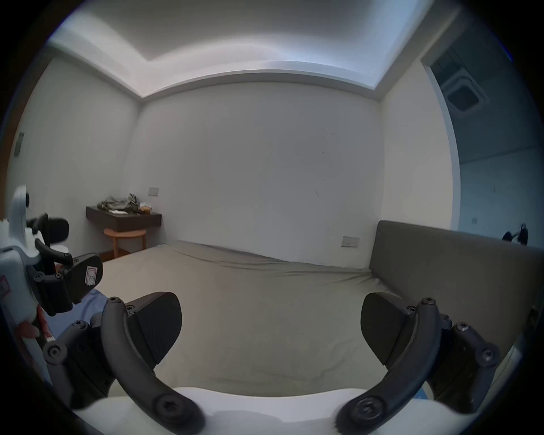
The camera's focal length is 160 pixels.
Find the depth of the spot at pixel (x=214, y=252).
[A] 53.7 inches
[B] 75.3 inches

[A]

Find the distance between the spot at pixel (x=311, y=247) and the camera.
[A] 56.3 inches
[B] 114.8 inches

[A]

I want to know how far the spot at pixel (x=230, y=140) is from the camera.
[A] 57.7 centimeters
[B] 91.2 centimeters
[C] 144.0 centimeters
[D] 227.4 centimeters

[C]

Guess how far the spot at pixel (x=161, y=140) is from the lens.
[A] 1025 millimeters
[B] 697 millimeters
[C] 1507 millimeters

[C]

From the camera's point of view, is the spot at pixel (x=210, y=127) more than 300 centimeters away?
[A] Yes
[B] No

[B]

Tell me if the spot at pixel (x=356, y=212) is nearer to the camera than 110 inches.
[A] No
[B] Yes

[B]

